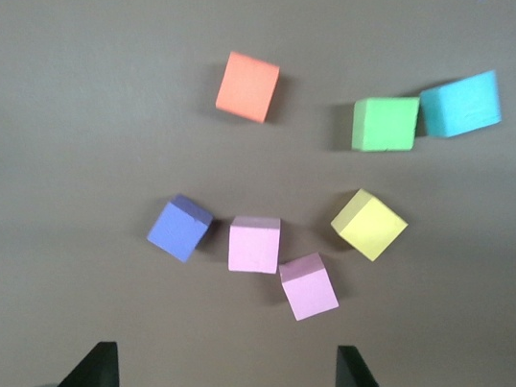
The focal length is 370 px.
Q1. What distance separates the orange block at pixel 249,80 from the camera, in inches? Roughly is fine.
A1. 17

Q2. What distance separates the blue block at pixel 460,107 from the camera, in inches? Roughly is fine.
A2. 17

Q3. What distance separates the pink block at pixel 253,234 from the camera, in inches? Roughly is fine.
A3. 19

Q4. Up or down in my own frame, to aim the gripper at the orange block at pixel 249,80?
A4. up

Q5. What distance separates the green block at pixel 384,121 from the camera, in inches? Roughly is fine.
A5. 17

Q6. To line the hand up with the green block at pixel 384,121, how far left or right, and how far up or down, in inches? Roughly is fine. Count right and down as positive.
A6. 7, -6

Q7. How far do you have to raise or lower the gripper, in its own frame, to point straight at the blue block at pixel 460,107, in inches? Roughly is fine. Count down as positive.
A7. -7

